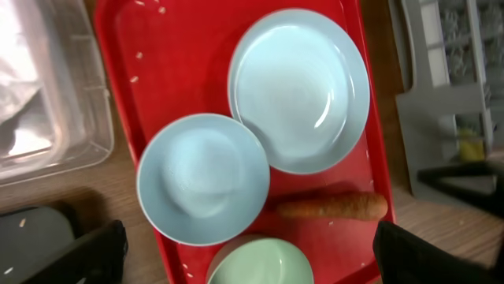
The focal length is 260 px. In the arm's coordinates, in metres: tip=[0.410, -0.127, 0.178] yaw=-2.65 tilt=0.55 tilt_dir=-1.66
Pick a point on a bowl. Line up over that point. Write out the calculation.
Bowl: at (203, 174)
Spot straight below the gripper: (194, 173)
Gap right in the image ≈ 0.009 m
Gap up in the image ≈ -0.002 m
Image right, in the arm's axes = (cos(yaw), sin(yaw)) = (cos(-2.65), sin(-2.65)) = (-0.882, -0.472)
Image up, in the arm's axes = (-sin(yaw), cos(yaw)) = (0.472, -0.882)
Move = gap right * image right + gap up * image up = 0.009 * (-0.882, -0.472) + (-0.002) * (0.472, -0.882) = (-0.009, -0.002) m
New position = tip + move = (0.410, -0.127) + (-0.009, -0.002) = (0.401, -0.129) m
Distance to move = sqrt((-0.009)^2 + (-0.002)^2) = 0.009 m
Lined up to begin with (within 0.02 m)? 0.009 < 0.02, so yes
